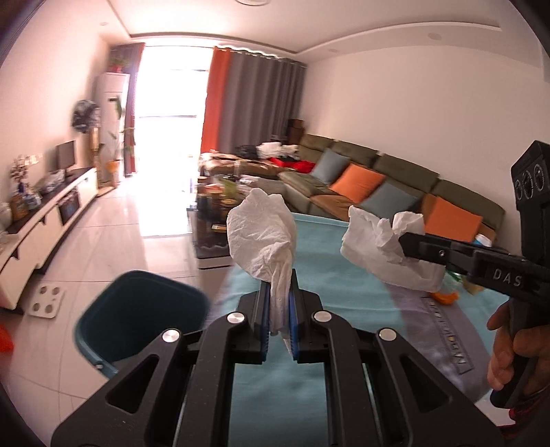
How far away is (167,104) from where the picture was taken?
2.845 meters

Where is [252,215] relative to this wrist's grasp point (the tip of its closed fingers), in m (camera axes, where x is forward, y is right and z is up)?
(0.013, -0.016, 0.040)

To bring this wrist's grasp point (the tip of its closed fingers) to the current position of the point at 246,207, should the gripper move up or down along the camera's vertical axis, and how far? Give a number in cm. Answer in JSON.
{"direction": "up", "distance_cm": 4.6}

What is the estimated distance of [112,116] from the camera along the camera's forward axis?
2.006 metres

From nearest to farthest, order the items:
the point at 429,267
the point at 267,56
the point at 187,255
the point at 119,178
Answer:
the point at 429,267, the point at 187,255, the point at 119,178, the point at 267,56

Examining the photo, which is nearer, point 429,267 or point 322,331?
point 322,331

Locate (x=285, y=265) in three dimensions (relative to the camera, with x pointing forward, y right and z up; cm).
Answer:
(11.4, 0.5, -2.3)

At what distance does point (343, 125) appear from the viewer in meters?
2.640

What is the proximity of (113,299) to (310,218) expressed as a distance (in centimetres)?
42.8

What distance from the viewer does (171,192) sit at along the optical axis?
2473mm

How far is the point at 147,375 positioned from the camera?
0.160 ft

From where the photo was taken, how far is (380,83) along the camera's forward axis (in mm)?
1952

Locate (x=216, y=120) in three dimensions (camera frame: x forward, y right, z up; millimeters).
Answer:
(3138, -1015, 1715)

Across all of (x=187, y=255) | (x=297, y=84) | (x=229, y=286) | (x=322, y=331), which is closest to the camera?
(x=322, y=331)

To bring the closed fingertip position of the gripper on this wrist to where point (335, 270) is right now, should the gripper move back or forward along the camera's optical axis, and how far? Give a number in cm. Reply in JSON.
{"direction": "forward", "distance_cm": 19.1}

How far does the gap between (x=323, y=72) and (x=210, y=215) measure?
127.57 inches

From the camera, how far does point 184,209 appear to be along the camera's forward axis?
212.4 centimetres

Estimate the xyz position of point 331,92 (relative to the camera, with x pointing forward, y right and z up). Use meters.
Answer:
(2.758, 0.850, 2.021)

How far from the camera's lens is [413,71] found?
1497 millimetres

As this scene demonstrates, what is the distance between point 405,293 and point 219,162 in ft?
8.043

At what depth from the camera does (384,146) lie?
2.070 meters

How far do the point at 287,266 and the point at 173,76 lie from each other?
12.996 ft

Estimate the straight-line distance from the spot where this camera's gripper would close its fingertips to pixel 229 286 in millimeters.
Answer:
153

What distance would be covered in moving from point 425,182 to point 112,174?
375.7cm

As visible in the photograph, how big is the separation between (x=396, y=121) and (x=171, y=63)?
3544 mm

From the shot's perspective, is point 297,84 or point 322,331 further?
point 297,84
